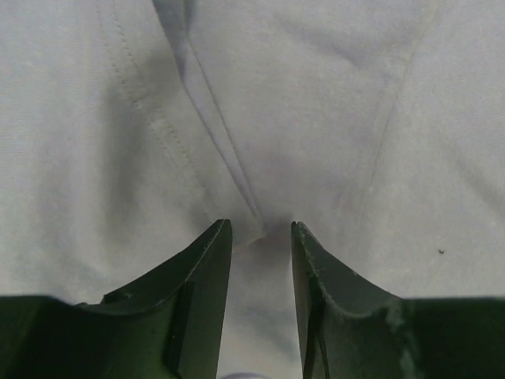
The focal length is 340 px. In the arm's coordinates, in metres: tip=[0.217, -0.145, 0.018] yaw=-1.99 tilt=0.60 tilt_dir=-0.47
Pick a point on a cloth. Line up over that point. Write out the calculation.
Cloth: at (364, 99)
Spot straight below the gripper: (260, 217)
Gap right in the image ≈ 0.046 m
Gap up in the image ≈ 0.053 m
Image right, in the arm's axes = (cos(yaw), sin(yaw)) = (cos(-1.99), sin(-1.99)) = (-0.407, -0.913)
Image up, in the arm's axes = (-sin(yaw), cos(yaw)) = (0.913, -0.407)
Move = gap right · image right + gap up · image up = 0.046 · (-0.407, -0.913) + 0.053 · (0.913, -0.407) = (0.030, -0.064) m
Target = tip + move = (0.217, -0.145) + (0.030, -0.064) = (0.247, -0.209) m
Length of the move = √(0.030² + (-0.064)²) = 0.071 m
Lined up before the move (within 0.02 m)? 0.071 ≥ 0.02, so no
